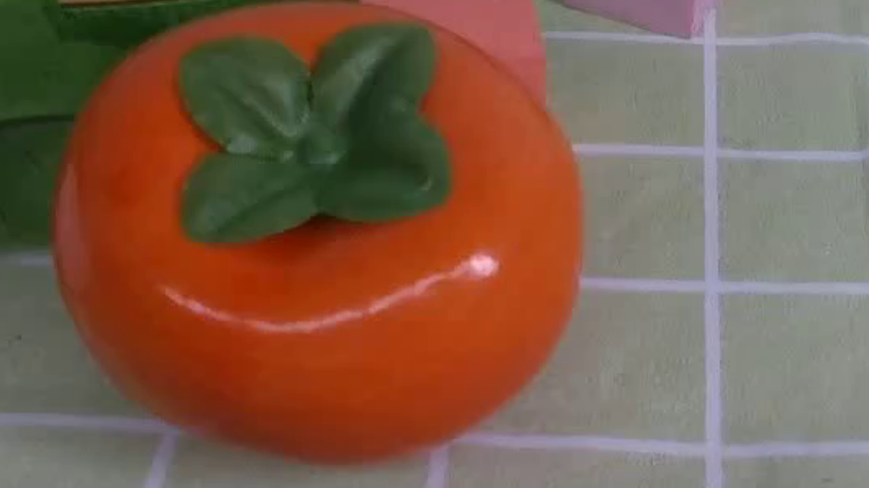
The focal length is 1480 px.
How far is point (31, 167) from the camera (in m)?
0.278
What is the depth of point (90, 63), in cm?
26.9
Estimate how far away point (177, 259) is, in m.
0.225
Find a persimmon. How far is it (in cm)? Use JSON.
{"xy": [317, 226], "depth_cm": 22.9}
